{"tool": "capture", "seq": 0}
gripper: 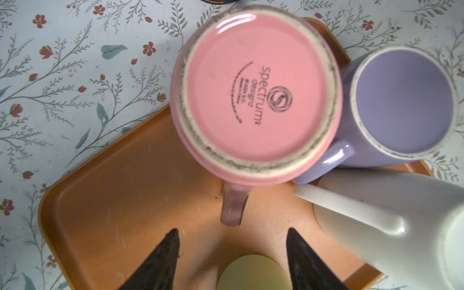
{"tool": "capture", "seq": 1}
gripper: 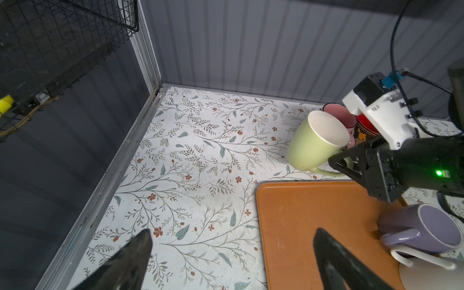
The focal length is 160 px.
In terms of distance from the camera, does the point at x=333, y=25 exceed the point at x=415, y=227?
Yes
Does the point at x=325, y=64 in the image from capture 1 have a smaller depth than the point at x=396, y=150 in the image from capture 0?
No
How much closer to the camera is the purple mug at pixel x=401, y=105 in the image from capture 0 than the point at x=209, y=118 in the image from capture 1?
42.6 cm
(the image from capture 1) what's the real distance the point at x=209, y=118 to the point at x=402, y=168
45.2 cm
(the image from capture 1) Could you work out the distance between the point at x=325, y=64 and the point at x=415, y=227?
46.8 cm
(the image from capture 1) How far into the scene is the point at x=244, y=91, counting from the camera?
65.9 cm
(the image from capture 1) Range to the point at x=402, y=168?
19.5 cm
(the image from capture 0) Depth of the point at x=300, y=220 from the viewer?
18.3 cm
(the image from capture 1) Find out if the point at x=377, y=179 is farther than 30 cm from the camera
No
